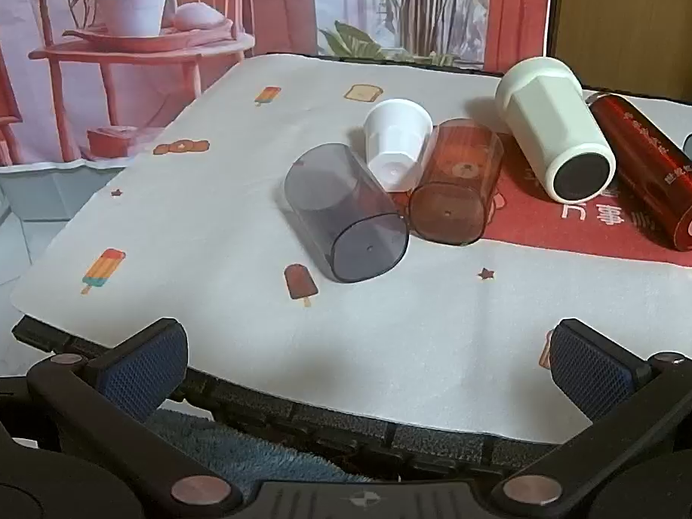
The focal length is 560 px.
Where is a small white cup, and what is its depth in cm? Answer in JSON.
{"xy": [397, 146], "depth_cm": 46.5}
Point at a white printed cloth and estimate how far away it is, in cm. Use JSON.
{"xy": [452, 306], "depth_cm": 38.0}
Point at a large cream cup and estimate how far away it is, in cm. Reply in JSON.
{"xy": [558, 139], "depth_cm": 44.7}
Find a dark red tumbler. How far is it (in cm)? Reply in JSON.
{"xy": [659, 170], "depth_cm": 43.1}
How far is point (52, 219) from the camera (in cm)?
117.5
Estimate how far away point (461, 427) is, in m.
0.303
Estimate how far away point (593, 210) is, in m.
0.466
